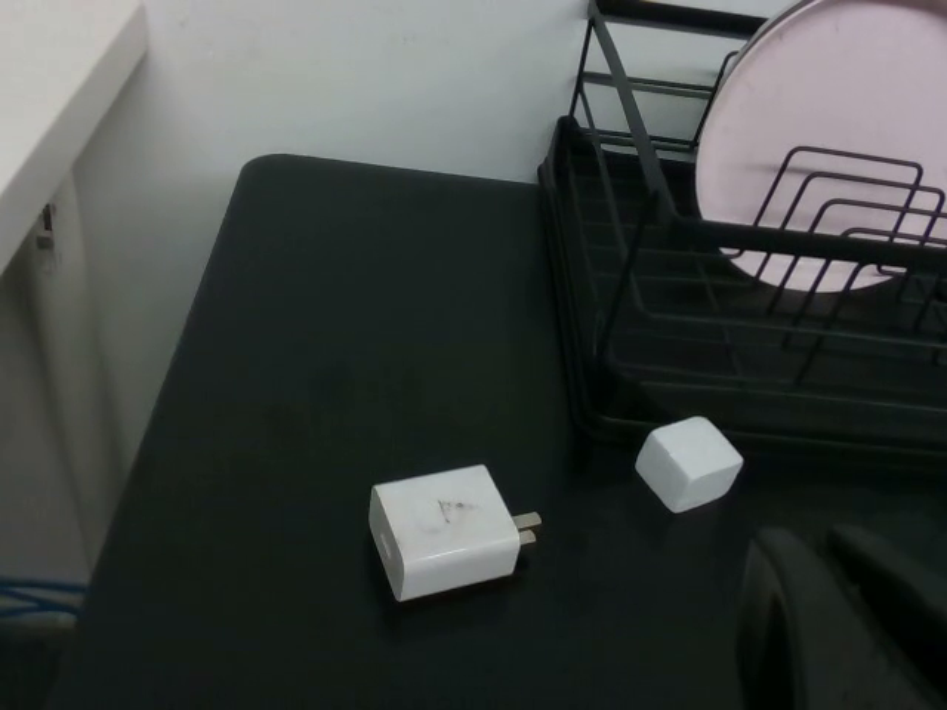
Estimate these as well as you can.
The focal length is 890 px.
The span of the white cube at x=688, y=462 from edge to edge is 0.045 metres.
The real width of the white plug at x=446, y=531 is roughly 0.059 metres.
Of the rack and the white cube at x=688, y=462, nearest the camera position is the white cube.
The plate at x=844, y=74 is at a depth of 0.536 metres.
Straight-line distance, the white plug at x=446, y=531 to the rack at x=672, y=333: 0.227 metres.
